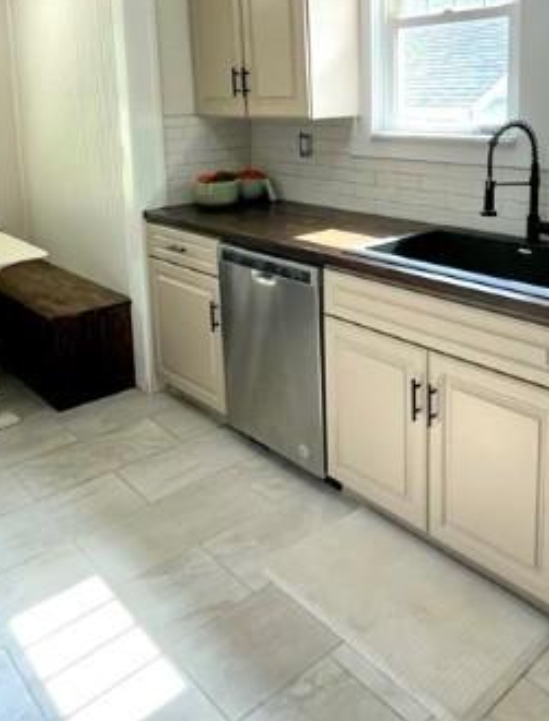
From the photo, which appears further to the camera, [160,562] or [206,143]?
[206,143]

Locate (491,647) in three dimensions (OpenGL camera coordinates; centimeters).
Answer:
(60, -73, -207)

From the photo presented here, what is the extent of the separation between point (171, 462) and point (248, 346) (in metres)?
0.57

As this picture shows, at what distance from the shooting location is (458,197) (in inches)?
105

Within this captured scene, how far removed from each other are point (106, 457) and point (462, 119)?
201cm

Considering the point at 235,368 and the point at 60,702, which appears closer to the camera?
the point at 60,702

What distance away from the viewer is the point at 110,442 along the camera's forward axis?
321 cm

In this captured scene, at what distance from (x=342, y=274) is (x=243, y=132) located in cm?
157

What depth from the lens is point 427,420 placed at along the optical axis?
2249 millimetres

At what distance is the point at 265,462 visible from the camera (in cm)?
302

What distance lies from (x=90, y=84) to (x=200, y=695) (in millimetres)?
2745

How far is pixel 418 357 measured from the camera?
2199 millimetres

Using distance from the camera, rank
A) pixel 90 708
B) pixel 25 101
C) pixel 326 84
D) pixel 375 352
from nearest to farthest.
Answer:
pixel 90 708 < pixel 375 352 < pixel 326 84 < pixel 25 101

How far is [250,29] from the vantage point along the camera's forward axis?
2.88 metres

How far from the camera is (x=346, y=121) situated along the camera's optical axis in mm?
3004

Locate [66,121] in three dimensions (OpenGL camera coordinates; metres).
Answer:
(-1.15, 1.36, -3.76)

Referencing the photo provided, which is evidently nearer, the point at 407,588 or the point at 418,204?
the point at 407,588

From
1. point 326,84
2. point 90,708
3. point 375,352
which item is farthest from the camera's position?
point 326,84

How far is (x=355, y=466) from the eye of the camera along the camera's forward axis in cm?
260

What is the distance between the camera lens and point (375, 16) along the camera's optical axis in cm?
272

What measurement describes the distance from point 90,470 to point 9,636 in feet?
2.77

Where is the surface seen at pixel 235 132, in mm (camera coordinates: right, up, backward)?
(-207, 1234, -3540)

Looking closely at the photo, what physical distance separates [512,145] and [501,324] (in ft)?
2.85
